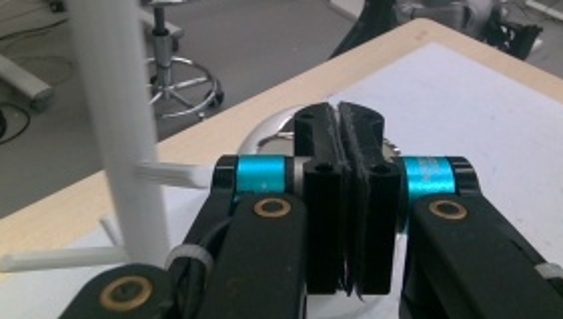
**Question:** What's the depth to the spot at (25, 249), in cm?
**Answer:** Its depth is about 37 centimeters.

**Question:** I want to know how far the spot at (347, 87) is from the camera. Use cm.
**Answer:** Close to 56 centimeters.

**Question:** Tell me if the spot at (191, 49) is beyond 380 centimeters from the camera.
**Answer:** Nope.

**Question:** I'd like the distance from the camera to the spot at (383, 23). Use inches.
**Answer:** Maybe 61 inches.

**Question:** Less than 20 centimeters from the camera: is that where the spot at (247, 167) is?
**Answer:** Yep.

